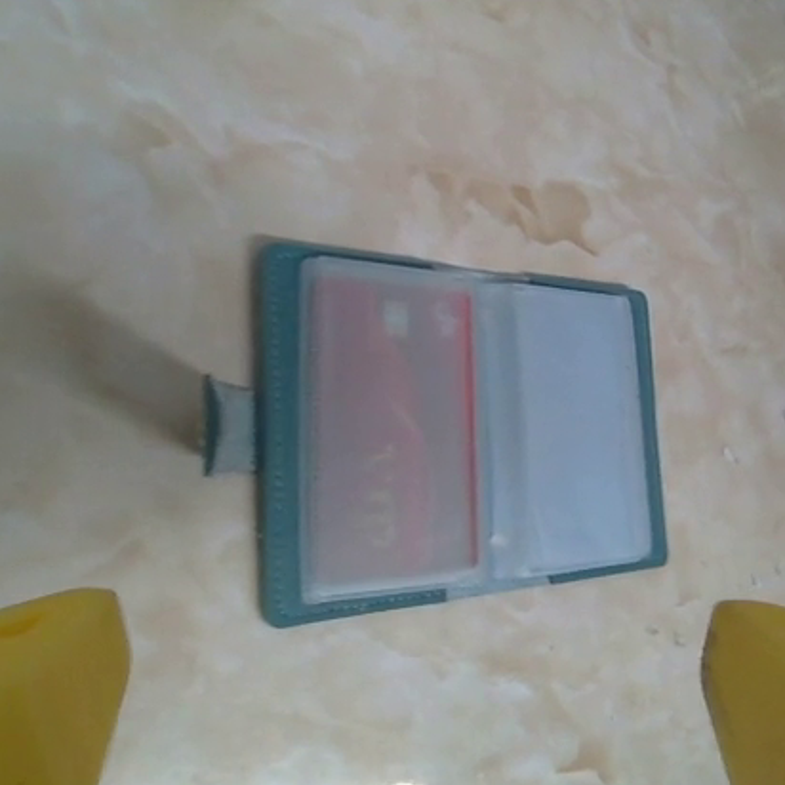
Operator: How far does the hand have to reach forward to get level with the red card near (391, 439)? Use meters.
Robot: 0.114 meters
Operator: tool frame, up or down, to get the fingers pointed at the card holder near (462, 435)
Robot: down
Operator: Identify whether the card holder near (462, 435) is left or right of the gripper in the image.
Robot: right
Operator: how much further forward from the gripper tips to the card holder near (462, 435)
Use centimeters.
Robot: 12.6 centimeters
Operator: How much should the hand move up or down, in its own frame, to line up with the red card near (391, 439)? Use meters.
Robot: down 0.043 meters
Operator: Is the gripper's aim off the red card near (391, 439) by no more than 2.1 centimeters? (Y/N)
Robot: N
